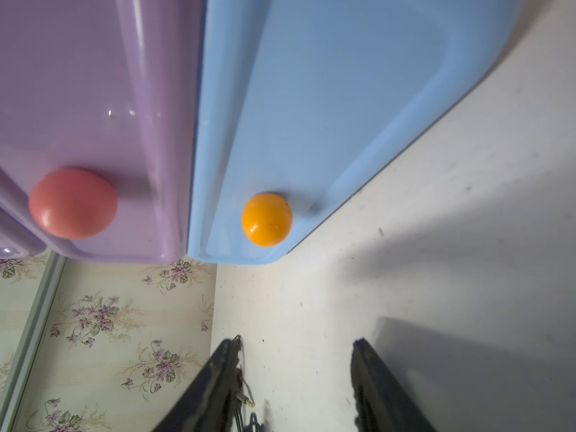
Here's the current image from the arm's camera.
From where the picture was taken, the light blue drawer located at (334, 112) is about 7.0 centimeters away.
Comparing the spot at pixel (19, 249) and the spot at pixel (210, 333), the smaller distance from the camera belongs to the spot at pixel (19, 249).
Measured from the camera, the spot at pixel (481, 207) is 6.6 centimeters away.
